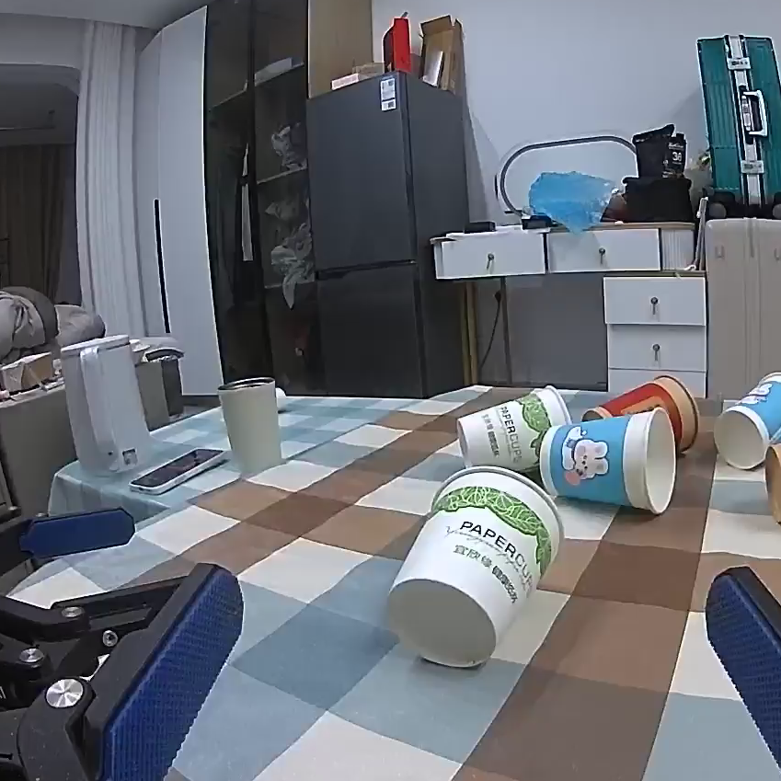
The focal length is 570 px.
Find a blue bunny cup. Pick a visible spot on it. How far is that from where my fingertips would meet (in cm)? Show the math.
Where the fingertips would meet: at (477, 572), depth ≈ 12.9 cm
Blue bunny cup: at (624, 460), depth ≈ 36.6 cm
Ahead = object depth - fingertip depth = 36.6 - 12.9 = 23.7 cm
Right of the fingertips ≈ 10.0 cm
Down from the fingertips ≈ -0.8 cm
Straight-line distance = sqrt(ahead^2 + right^2 + down^2) = sqrt(23.7^2 + 10.0^2 + (-0.8)^2) = 25.7 cm
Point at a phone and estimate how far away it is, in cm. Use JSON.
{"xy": [174, 472], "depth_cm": 79.4}
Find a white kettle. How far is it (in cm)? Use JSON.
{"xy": [103, 397], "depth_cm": 77.3}
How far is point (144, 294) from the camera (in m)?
2.927
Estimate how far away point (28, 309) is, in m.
1.426
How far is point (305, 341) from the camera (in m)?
2.598
